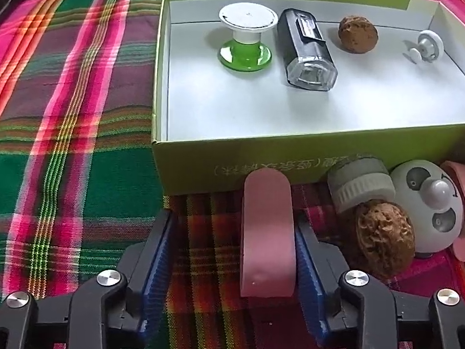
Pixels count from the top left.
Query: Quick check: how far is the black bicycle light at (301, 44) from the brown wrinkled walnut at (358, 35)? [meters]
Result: roughly 0.053m
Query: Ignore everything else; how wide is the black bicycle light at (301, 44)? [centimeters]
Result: The black bicycle light at (301, 44): about 2.8cm.
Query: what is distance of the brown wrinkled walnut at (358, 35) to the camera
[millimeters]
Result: The depth is 198mm.
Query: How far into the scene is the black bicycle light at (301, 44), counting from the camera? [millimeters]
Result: Roughly 179mm.
